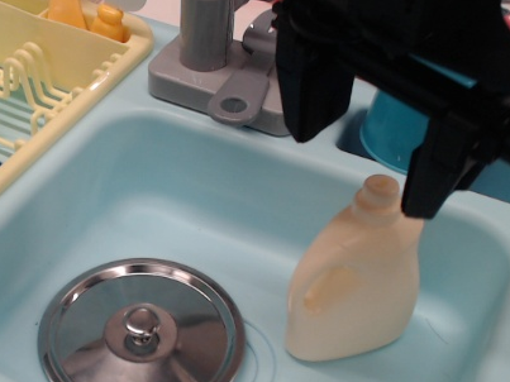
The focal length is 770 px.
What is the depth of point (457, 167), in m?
0.237
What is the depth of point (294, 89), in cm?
27.9
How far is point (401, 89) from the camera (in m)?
0.250
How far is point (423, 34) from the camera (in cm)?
22.5
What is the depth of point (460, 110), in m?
0.229
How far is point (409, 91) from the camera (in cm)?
24.8
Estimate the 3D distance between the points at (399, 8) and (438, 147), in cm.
4.4
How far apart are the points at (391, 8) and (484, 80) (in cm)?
3.4
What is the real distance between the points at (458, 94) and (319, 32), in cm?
5.2
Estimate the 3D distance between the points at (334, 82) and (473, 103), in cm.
6.7
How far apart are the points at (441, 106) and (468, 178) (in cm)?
3.9
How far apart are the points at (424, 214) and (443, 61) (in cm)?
5.7
